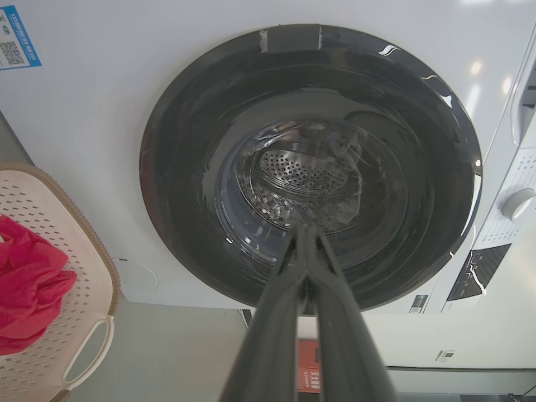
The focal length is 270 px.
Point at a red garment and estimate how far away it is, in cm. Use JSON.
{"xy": [10, 280], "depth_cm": 34.7}
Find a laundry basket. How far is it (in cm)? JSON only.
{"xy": [10, 187], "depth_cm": 33.6}
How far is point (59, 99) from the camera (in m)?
0.358
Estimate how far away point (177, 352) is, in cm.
92.1
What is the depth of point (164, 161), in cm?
36.7
